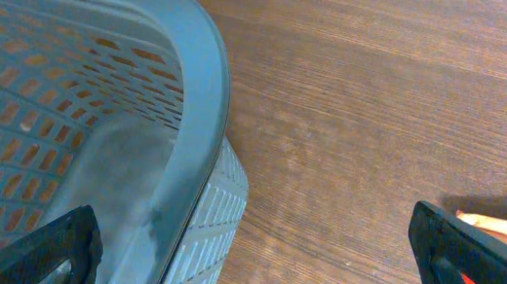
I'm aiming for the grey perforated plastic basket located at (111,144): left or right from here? left
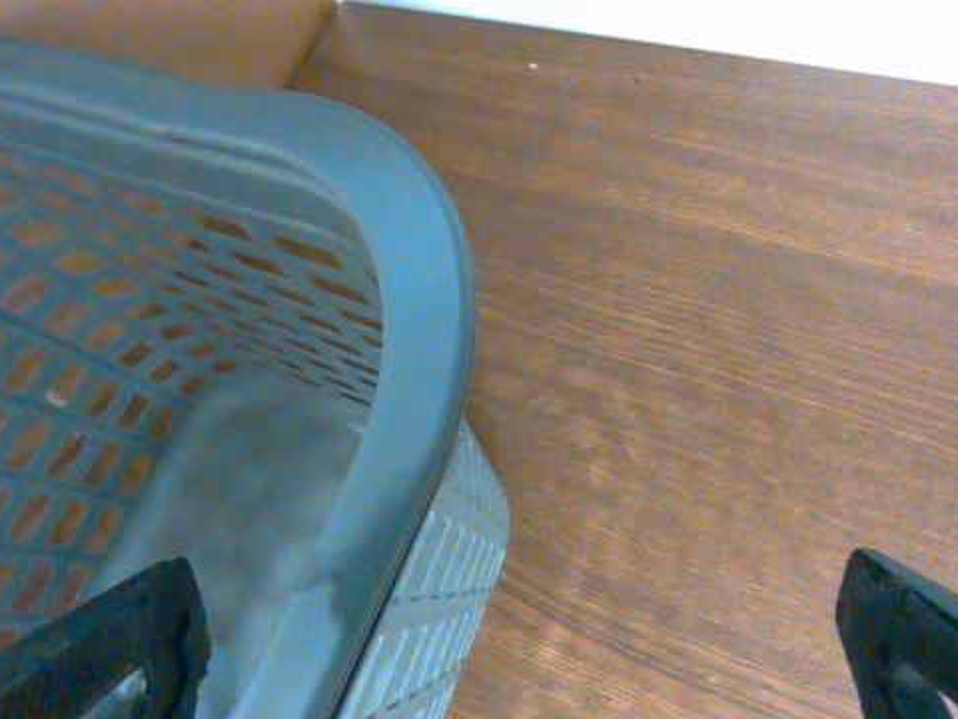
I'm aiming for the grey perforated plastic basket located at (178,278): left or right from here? left
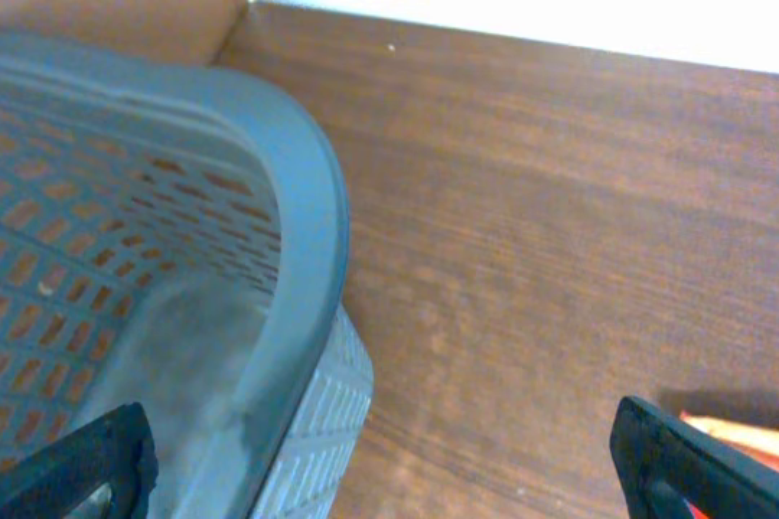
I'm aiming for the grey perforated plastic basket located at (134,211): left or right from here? left
